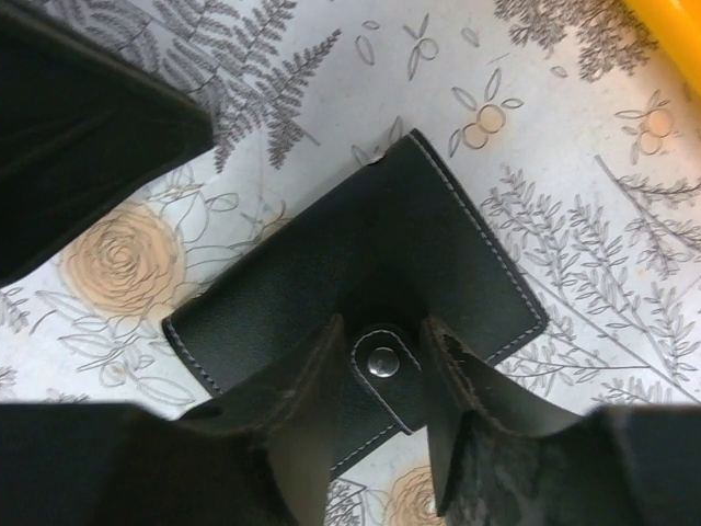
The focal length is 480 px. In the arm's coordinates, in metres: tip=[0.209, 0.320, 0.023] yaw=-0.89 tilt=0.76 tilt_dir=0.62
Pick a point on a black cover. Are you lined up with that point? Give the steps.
Black cover: pixel (387, 256)
Going straight down, the gripper lands at: (380, 323)
Offset right in the picture ≈ 0.003 m
Offset up in the picture ≈ 0.021 m
Picture right, in the arm's axes = (cos(yaw), sin(yaw)) = (cos(-0.89), sin(-0.89)) = (0.629, -0.777)
Picture up, in the arm's axes = (-sin(yaw), cos(yaw)) = (0.777, 0.629)
Move = offset right × picture right + offset up × picture up = 0.003 × (0.629, -0.777) + 0.021 × (0.777, 0.629) = (0.018, 0.011) m
Goal = tip + move = (0.209, 0.320) + (0.018, 0.011) = (0.227, 0.331) m
Distance to move = √(0.018² + 0.011²) = 0.021 m
Lined up (within 0.02 m)? 0.021 ≥ 0.02, so no
